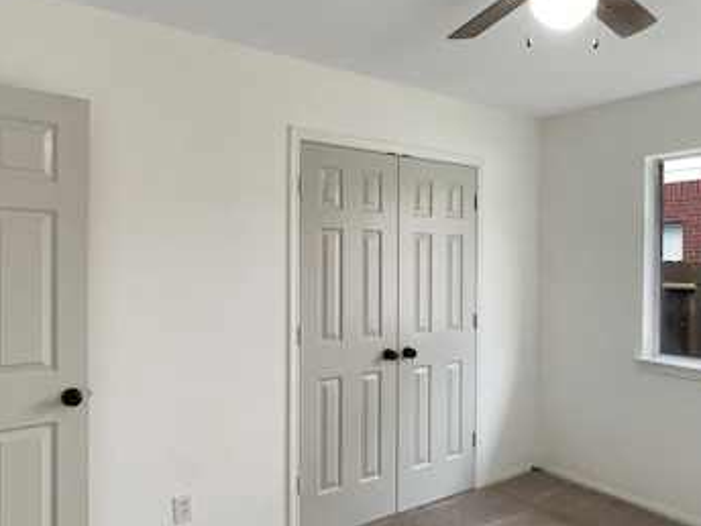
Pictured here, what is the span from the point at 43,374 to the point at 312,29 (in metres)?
1.77

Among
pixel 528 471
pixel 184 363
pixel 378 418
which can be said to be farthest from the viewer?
pixel 528 471

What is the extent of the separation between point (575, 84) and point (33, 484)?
10.5ft

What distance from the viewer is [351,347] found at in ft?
10.5

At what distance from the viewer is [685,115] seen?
3.25 metres

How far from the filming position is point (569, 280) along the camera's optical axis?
388cm

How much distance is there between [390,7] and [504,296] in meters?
2.08

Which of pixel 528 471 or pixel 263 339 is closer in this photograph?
pixel 263 339

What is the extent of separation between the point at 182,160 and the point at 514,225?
7.25 ft

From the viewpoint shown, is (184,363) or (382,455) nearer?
(184,363)

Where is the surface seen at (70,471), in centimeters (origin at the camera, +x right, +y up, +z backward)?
(-105, -80, -226)

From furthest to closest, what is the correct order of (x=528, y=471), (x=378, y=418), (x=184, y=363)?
(x=528, y=471) > (x=378, y=418) > (x=184, y=363)

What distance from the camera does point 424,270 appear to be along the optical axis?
139 inches

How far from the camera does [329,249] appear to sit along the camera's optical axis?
315 centimetres

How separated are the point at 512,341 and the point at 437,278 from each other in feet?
2.64

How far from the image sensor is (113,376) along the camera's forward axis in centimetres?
252

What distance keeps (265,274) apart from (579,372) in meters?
2.20

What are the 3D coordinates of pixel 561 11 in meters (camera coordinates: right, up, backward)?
(0.59, 0.69, -1.69)

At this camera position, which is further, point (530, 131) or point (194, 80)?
point (530, 131)

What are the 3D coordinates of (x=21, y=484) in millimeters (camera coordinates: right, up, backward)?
(-1181, -810, -2181)

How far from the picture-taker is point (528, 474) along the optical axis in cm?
388

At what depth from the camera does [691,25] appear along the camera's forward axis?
2.48 metres

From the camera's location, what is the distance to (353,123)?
3261mm
